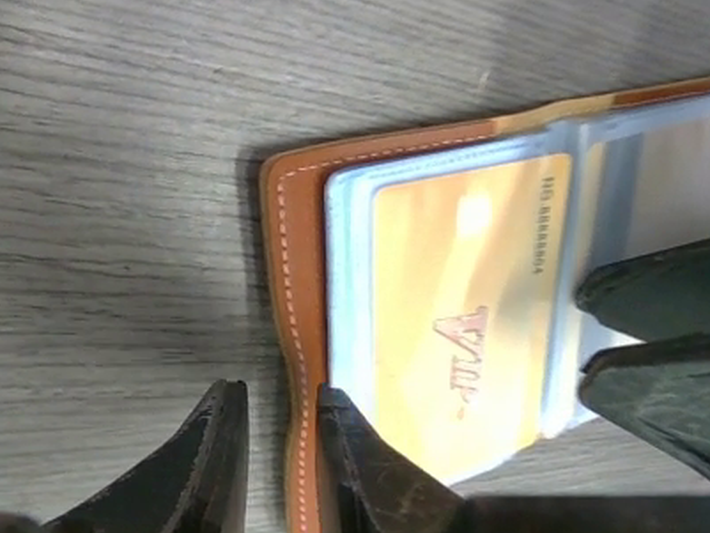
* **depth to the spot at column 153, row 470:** 9.1 cm
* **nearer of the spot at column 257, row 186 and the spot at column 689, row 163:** the spot at column 257, row 186
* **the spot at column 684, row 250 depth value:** 18.1 cm
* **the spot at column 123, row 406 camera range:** 14.2 cm
